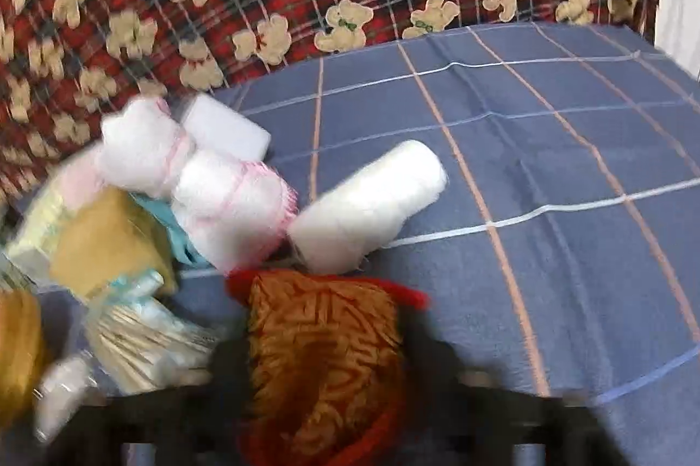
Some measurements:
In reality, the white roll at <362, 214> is 33mm wide.
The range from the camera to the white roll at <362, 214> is 136mm.
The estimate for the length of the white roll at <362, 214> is 76mm.
